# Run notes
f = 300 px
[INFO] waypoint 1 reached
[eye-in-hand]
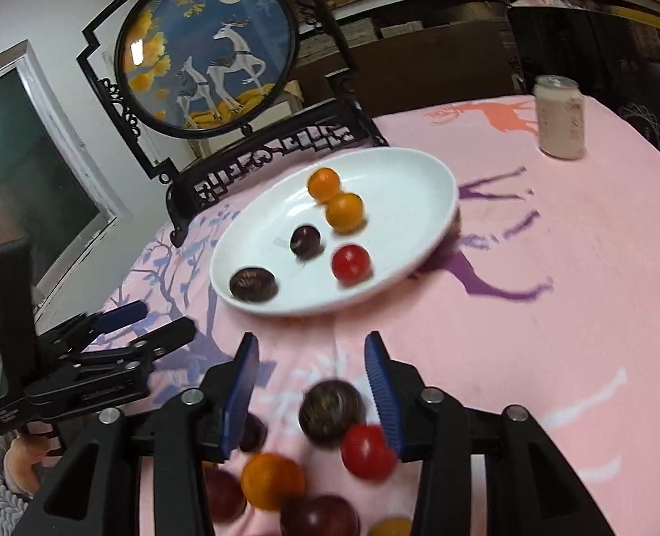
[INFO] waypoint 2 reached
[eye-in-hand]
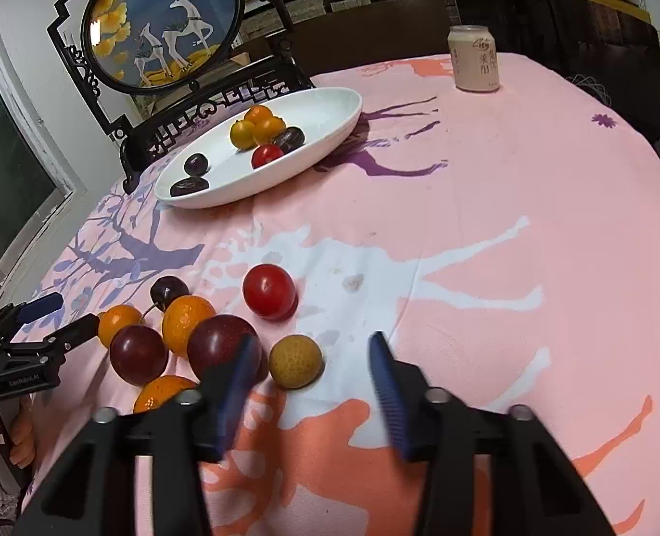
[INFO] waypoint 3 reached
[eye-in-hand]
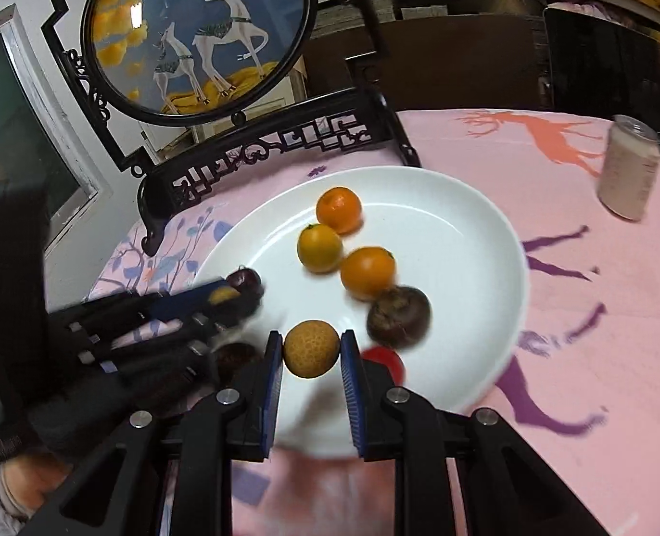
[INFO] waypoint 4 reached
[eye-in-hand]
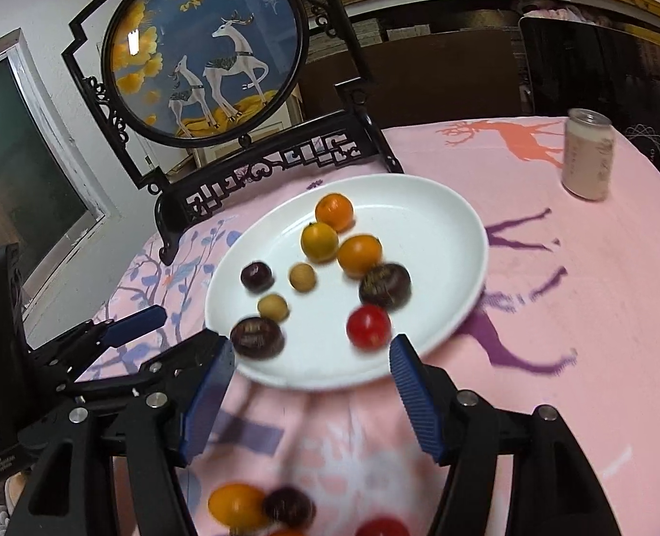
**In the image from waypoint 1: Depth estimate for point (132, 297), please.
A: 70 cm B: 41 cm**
B: 41 cm

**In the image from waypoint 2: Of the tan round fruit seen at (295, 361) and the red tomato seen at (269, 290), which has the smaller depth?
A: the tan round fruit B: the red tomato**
A: the tan round fruit

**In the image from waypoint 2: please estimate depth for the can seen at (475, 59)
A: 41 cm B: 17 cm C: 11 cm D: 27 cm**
D: 27 cm

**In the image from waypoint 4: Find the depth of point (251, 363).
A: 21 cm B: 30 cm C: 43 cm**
A: 21 cm

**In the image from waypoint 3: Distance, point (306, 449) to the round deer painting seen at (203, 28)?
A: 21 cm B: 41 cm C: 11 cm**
B: 41 cm

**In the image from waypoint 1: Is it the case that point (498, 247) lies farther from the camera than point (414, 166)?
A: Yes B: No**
B: No

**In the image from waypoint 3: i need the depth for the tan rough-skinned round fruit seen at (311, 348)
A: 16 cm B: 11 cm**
B: 11 cm

